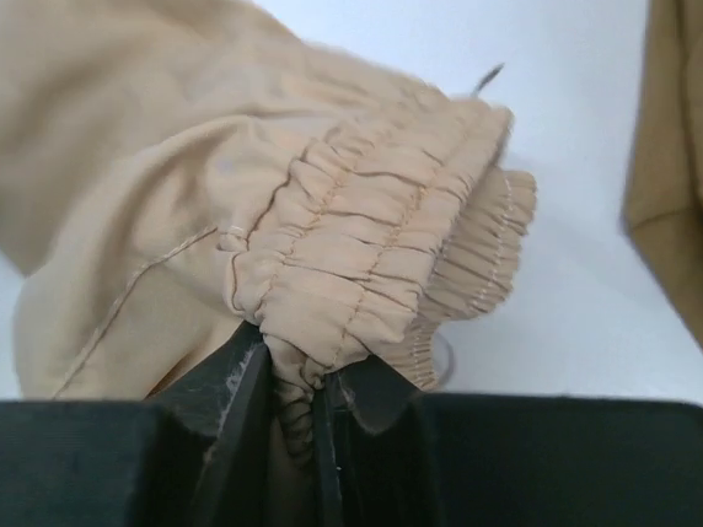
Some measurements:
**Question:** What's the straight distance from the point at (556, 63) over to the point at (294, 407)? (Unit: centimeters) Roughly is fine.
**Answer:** About 33 cm.

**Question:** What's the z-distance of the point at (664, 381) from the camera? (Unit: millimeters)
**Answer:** It's 309 mm away.

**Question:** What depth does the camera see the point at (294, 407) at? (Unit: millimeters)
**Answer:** About 97 mm from the camera.

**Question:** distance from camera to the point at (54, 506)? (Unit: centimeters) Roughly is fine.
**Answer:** 3 cm, roughly.

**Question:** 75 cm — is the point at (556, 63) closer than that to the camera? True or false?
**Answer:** True

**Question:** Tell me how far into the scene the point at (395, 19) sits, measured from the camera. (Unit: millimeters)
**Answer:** Close to 357 mm.

